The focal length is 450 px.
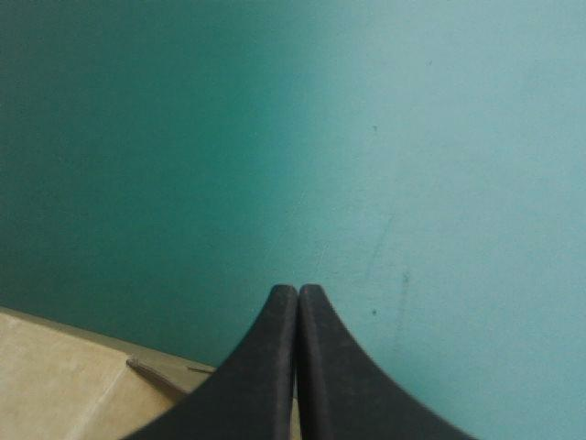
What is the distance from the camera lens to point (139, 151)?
1.571 ft

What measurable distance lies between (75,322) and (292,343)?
0.400 meters

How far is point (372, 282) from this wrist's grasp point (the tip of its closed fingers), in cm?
26.7

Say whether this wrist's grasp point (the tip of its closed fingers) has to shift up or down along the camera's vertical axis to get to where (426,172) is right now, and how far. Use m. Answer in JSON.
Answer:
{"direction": "up", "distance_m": 0.055}

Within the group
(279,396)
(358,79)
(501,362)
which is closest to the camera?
(279,396)

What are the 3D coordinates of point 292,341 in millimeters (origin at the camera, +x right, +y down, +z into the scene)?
(0, 29, 92)

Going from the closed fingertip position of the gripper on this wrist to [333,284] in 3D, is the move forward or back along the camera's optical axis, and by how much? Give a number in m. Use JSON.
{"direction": "forward", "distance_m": 0.263}

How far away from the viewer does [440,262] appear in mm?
372

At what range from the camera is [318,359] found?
0.083 metres

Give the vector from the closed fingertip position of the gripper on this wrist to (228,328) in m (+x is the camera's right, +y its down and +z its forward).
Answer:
(-0.056, 0.080, 0.270)

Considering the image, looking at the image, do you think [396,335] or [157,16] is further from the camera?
[157,16]

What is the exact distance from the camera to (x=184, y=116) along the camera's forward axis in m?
0.482

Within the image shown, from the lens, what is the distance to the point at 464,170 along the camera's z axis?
39.5 cm

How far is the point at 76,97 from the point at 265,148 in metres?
0.243

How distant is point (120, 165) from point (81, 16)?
22.6 cm

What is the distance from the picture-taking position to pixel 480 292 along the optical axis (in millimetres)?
357

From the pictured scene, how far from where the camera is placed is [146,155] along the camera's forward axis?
0.475 metres

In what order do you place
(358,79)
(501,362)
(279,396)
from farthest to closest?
(358,79) > (501,362) > (279,396)

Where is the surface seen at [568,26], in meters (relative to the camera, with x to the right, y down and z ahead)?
(0.255, -0.160, 0.422)

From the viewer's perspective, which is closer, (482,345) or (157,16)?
(482,345)

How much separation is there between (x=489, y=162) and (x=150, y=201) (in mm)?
320

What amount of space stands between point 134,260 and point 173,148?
0.120m

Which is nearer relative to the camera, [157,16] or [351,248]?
[351,248]

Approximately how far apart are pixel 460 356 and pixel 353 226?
13.1cm

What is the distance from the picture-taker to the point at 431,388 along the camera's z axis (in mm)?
341

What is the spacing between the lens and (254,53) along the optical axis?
0.494m

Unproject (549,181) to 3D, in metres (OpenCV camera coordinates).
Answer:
(0.212, -0.014, 0.376)
